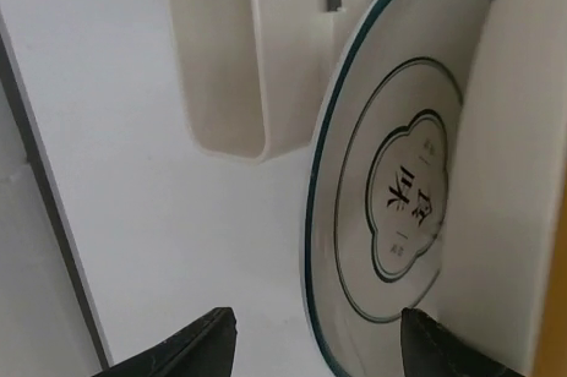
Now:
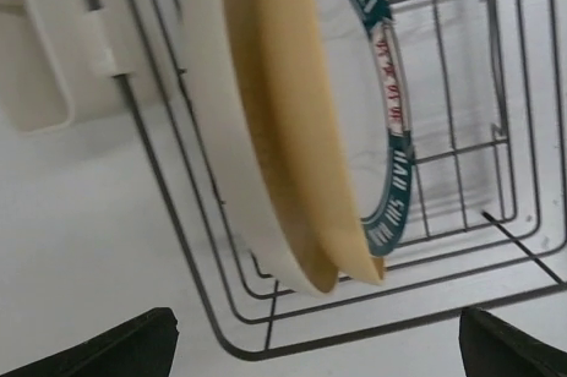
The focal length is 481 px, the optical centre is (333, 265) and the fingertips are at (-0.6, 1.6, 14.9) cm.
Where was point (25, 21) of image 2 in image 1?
[245, 1]
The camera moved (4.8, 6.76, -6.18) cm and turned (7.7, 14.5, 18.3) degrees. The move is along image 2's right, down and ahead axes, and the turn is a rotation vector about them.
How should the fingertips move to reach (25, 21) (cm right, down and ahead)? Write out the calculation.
Same point in image 1: (245, 1)
Lens distortion: small
With the camera's turn undone = (245, 1) rotated by (-7.7, -14.5, -18.3) degrees = (47, 118)
Shift in y = 118 - 21 = 97 px
Pixels from centre = 118 - 265 = -147 px
Depth = (focal length * move down - pixels from centre * move ahead) / shift = (481 * 6.76 - (-147) * (-6.18)) / 97 = (3251.56 - 908.46) / 97 = 2343.1 / 97 = 24.2 cm
Right of the camera: about -15.8 cm
Down from the camera: about -12.5 cm
Offset = (right, down, depth) - fingertips = (-15.8, -12.5, 24.2) - (-0.6, 1.6, 14.9) = (-15.2, -14.1, 9.3) cm
Between the fingers? no
